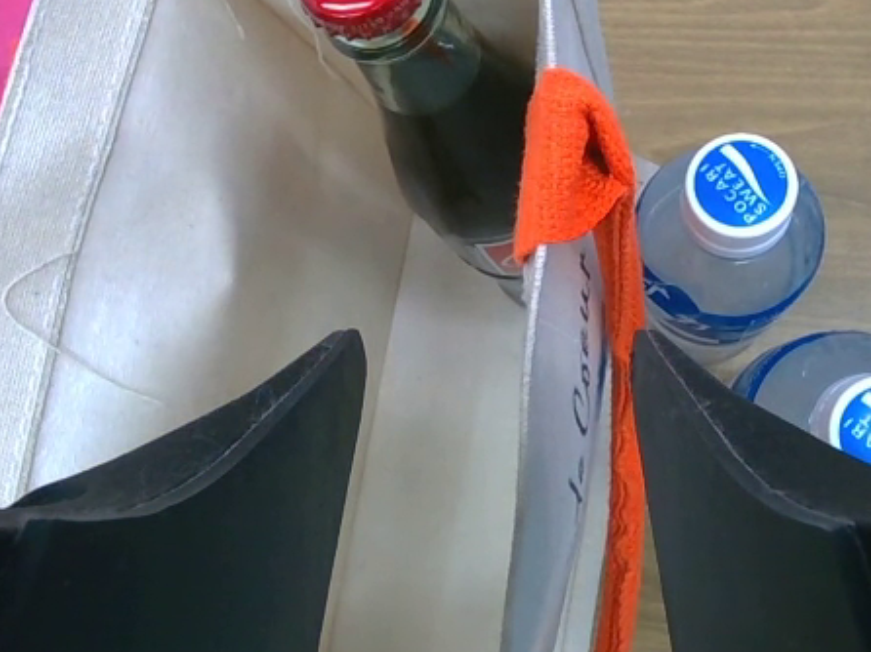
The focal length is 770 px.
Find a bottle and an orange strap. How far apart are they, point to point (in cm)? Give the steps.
Bottle: pixel (729, 219), depth ≈ 20.2 cm
Orange strap: pixel (579, 186), depth ≈ 15.8 cm
Offset across the image ≈ 4.3 cm
Depth offset = 20.2 − 15.8 = 4.4 cm
Distance = √(offset across the image² + depth offset²) = √(4.3² + 4.4²) = 6.2 cm
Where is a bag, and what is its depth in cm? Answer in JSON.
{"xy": [192, 213], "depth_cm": 24.1}
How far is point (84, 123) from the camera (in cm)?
21.1
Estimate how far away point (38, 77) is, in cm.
20.5
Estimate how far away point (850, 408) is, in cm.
18.5
